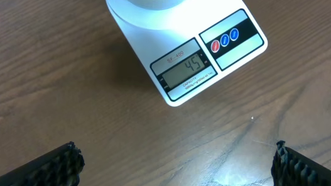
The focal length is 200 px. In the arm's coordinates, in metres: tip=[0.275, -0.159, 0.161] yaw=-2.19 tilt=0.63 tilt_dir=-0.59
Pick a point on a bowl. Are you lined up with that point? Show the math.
Bowl: at (146, 3)
Where the gripper would land, going straight down: (180, 136)
Error right in the picture ≈ -0.038 m
Error up in the picture ≈ 0.143 m
Picture right, in the arm's axes = (cos(yaw), sin(yaw)) = (cos(-2.19), sin(-2.19)) = (-0.580, -0.814)
Picture up, in the arm's axes = (-sin(yaw), cos(yaw)) = (0.814, -0.580)
Move = error right * picture right + error up * picture up = -0.038 * (-0.580, -0.814) + 0.143 * (0.814, -0.580) = (0.138, -0.052) m
Goal = tip + move = (0.275, -0.159) + (0.138, -0.052) = (0.413, -0.211) m
Length of the move = sqrt(0.138^2 + (-0.052)^2) = 0.147 m
Lined up (within 0.02 m)? 0.147 >= 0.02, so no
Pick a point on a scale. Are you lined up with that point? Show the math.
Scale: at (233, 55)
Where the gripper would land, going straight down: (180, 136)
Error right in the picture ≈ 0.068 m
Error up in the picture ≈ 0.101 m
Picture right, in the arm's axes = (cos(yaw), sin(yaw)) = (cos(-2.19), sin(-2.19)) = (-0.580, -0.814)
Picture up, in the arm's axes = (-sin(yaw), cos(yaw)) = (0.814, -0.580)
Move = error right * picture right + error up * picture up = 0.068 * (-0.580, -0.814) + 0.101 * (0.814, -0.580) = (0.043, -0.114) m
Goal = tip + move = (0.275, -0.159) + (0.043, -0.114) = (0.318, -0.273) m
Length of the move = sqrt(0.043^2 + (-0.114)^2) = 0.122 m
Lined up (within 0.02 m)? 0.122 >= 0.02, so no
